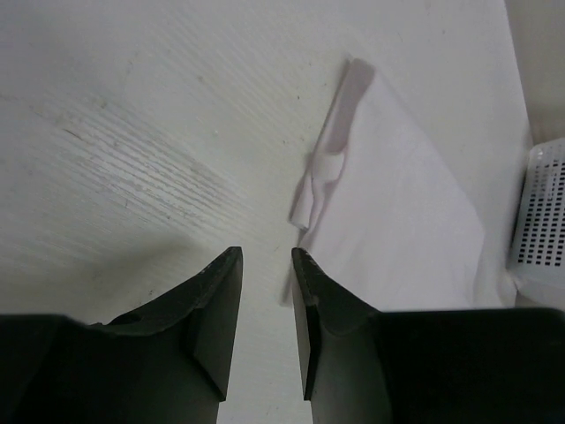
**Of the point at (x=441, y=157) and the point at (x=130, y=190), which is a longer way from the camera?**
That would be the point at (x=441, y=157).

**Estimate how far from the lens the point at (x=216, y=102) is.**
Roughly 164mm from the viewpoint.

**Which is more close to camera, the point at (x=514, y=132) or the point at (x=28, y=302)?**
Looks like the point at (x=28, y=302).

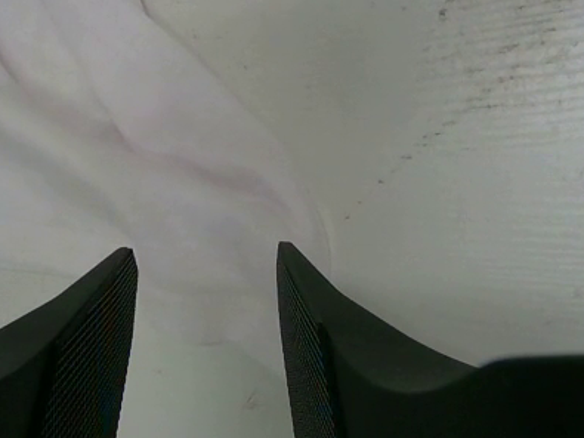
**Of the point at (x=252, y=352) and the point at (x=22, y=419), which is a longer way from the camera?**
That would be the point at (x=252, y=352).

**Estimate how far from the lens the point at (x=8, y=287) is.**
Roughly 271mm from the viewpoint.

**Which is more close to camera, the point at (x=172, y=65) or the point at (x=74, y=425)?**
Looks like the point at (x=74, y=425).

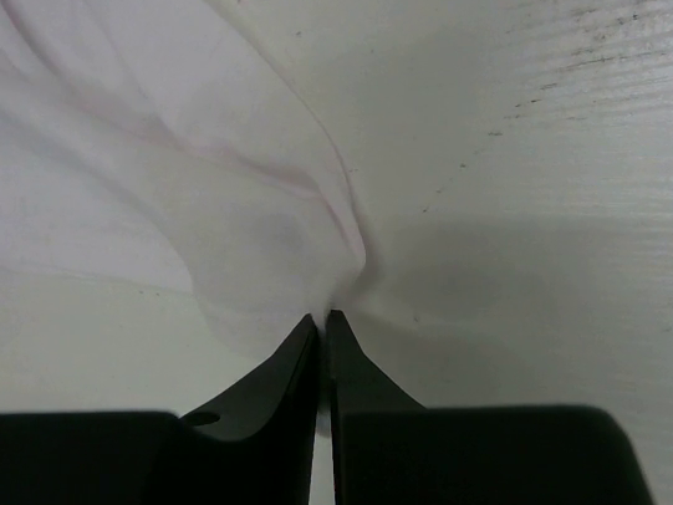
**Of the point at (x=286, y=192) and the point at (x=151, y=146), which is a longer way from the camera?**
That would be the point at (x=151, y=146).

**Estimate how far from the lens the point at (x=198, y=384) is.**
Roughly 201mm from the viewpoint.

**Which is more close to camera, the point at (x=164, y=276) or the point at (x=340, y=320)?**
Looks like the point at (x=340, y=320).

